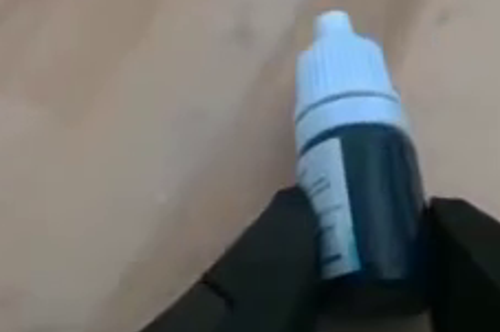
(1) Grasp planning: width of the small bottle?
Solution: 1.8 centimetres.
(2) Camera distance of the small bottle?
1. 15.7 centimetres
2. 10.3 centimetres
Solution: 2.
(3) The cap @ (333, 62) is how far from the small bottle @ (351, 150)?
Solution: 1.8 centimetres.
